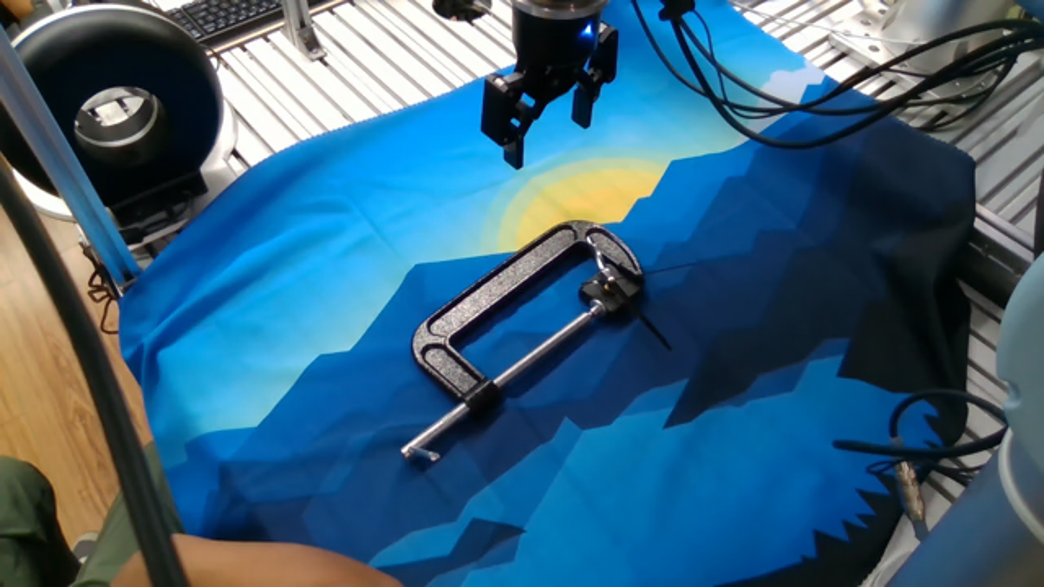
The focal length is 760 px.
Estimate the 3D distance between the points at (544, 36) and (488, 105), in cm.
7.9
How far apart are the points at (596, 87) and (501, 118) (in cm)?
11.9
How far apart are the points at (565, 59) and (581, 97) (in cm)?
11.1
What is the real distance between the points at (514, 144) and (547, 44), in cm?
10.7
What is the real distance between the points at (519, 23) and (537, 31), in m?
0.021
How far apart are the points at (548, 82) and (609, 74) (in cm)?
9.0
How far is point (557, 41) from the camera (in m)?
0.617
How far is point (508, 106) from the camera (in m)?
0.650
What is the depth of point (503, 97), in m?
0.639
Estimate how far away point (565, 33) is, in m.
0.611
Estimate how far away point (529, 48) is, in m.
0.631
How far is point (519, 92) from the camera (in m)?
0.688
